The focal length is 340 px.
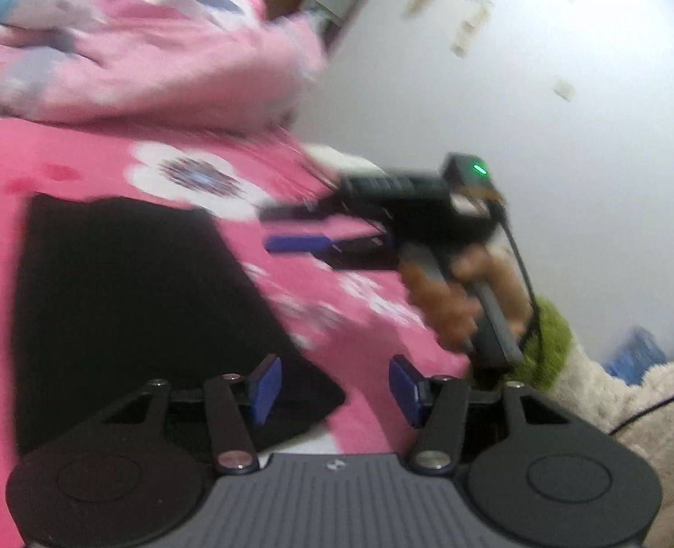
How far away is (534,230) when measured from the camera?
4.355 feet

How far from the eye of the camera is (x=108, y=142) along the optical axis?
1.357 ft

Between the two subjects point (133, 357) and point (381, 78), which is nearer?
point (133, 357)

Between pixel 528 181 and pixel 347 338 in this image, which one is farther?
pixel 528 181

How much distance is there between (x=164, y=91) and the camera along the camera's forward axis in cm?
45.4

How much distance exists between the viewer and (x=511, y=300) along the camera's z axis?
23.5cm

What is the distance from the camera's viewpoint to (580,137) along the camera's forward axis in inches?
44.45

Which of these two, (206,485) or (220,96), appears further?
(220,96)

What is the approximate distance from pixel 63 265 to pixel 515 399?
0.29 metres

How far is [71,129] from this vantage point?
0.38 meters

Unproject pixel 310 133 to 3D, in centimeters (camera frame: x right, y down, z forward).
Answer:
(-16.9, -92.4, 207.3)

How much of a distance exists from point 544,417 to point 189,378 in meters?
0.20

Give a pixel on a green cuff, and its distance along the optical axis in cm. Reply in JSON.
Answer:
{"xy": [550, 340], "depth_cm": 23.5}

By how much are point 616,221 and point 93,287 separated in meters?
1.68

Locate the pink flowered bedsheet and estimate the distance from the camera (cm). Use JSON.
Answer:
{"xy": [85, 156], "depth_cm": 35.3}

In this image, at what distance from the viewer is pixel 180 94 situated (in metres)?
0.48

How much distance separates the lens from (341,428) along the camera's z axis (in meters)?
0.23

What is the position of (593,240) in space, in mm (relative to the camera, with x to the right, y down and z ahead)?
(1133, -156, 1160)

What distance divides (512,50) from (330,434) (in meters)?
1.84
